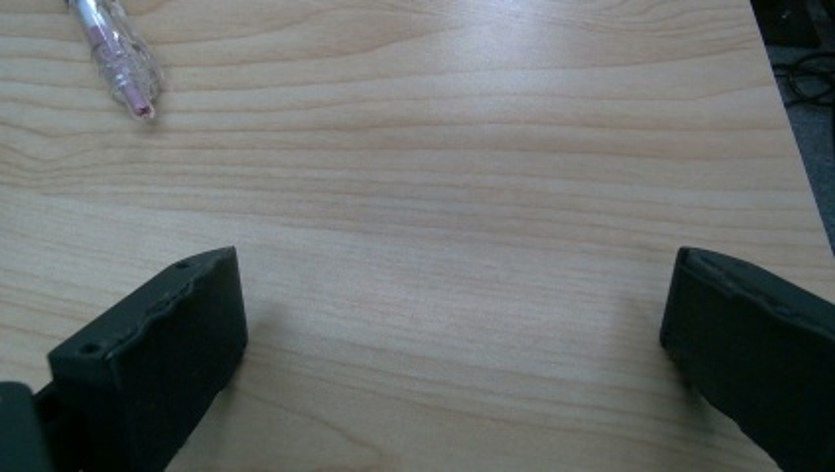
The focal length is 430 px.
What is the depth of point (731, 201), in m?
0.114
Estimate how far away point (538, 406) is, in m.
0.091
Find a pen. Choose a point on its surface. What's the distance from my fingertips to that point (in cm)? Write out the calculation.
Where the fingertips would meet: pixel (450, 260), depth: about 11.2 cm
Pen: pixel (128, 67), depth: about 12.4 cm
Ahead = object depth - fingertip depth = 12.4 - 11.2 = 1.2 cm
Right of the fingertips: about -9.3 cm
Down from the fingertips: about -5.6 cm
Distance = sqrt(ahead^2 + right^2 + down^2) = sqrt(1.2^2 + (-9.3)^2 + (-5.6)^2) = 10.9 cm
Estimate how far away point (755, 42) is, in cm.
14.1
